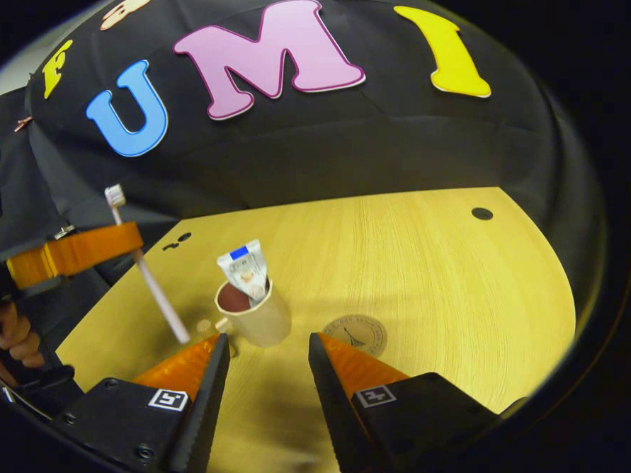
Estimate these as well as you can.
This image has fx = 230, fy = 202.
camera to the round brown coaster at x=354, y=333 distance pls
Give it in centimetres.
About 28.9cm
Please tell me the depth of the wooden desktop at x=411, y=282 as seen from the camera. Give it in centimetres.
About 34.1cm
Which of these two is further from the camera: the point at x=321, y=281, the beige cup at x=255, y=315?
The point at x=321, y=281
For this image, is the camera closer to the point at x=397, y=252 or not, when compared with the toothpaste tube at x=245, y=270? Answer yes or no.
No
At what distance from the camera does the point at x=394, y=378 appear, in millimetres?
About 86mm
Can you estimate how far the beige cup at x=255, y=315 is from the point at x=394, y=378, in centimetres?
About 19.5cm
